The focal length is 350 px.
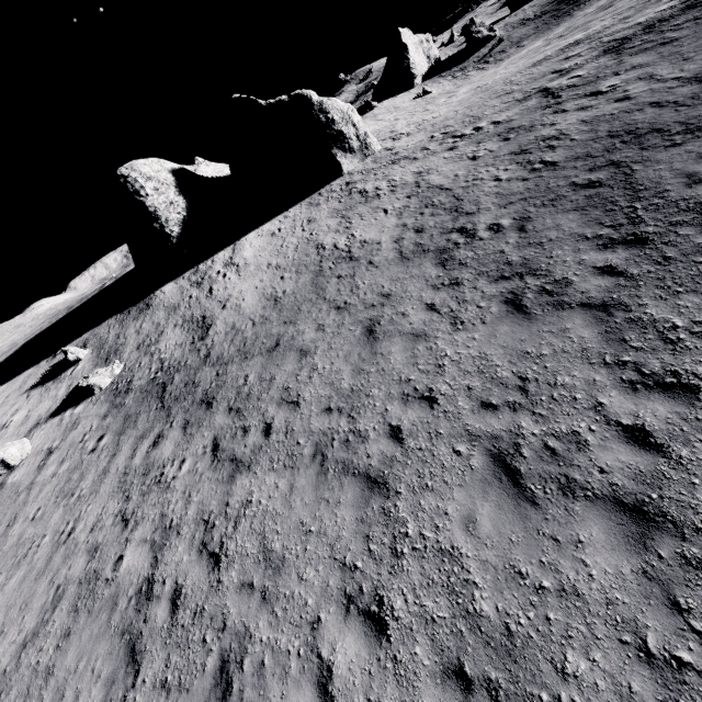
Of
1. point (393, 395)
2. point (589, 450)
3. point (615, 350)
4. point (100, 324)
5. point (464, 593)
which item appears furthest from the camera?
point (100, 324)

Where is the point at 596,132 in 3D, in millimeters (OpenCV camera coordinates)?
(8430, -7525, 12070)

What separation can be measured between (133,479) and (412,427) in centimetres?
956

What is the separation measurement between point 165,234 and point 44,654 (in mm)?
21789

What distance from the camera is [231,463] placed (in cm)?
966

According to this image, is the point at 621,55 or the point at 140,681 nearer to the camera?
the point at 140,681

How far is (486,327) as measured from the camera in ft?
27.6

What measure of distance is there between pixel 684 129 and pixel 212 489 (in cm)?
1608

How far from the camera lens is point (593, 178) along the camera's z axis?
33.8 ft

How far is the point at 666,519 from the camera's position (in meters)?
4.41

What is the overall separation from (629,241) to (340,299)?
8.46 m

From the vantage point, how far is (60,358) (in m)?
22.1

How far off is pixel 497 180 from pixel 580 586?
530 inches

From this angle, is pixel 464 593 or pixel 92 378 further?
pixel 92 378

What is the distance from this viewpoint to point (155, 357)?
17406 millimetres

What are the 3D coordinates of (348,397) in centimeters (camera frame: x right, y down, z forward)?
(-7, 122, 921)

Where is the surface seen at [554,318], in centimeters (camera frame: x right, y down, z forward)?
(436, -69, 752)

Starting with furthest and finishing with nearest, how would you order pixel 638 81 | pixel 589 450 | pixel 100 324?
1. pixel 100 324
2. pixel 638 81
3. pixel 589 450

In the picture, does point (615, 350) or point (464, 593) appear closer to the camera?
point (464, 593)

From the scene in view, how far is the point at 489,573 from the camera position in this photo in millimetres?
4988

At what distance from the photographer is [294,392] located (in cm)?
1056

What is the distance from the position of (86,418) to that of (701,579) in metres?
19.8

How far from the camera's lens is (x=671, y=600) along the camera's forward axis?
392 centimetres
